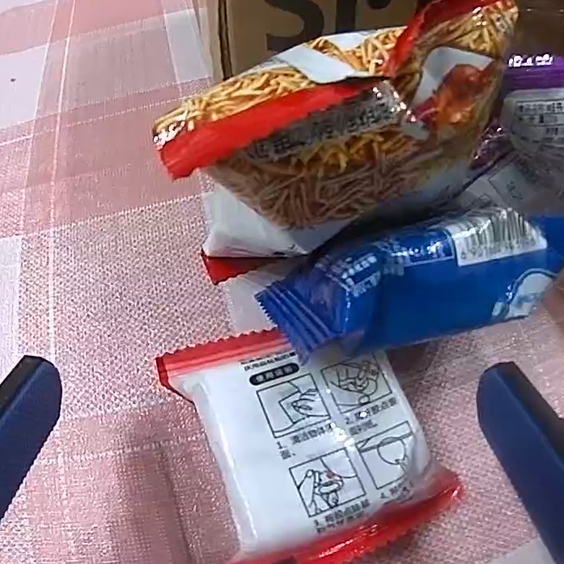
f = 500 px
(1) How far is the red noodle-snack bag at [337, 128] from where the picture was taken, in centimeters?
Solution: Approximately 10.1 centimeters
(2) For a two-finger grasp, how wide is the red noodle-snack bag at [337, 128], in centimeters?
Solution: Approximately 4.3 centimeters
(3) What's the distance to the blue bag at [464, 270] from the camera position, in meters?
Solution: Approximately 0.119 meters
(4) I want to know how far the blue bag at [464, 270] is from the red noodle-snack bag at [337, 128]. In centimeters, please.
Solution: Approximately 5.1 centimeters
